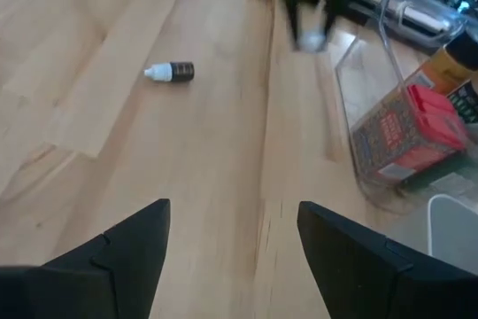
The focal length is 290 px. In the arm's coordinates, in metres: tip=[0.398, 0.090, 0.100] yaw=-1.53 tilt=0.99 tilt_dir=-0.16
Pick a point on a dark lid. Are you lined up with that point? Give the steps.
Dark lid: pixel (469, 48)
Spot straight below the gripper: (180, 275)
Error right in the image ~ 0.269 m
Error up in the image ~ 0.221 m
Image right, in the arm's axes = (cos(yaw), sin(yaw)) = (cos(-1.53), sin(-1.53)) = (0.041, -0.999)
Image up, in the arm's axes = (-sin(yaw), cos(yaw)) = (0.999, 0.041)
Move = error right * image right + error up * image up = 0.269 * (0.041, -0.999) + 0.221 * (0.999, 0.041) = (0.232, -0.260) m
New position = tip + move = (0.398, 0.090) + (0.232, -0.260) = (0.630, -0.170) m
Length of the move = sqrt(0.232**2 + (-0.260)**2) = 0.348 m
Lined up (within 0.02 m)? 0.348 >= 0.02, so no
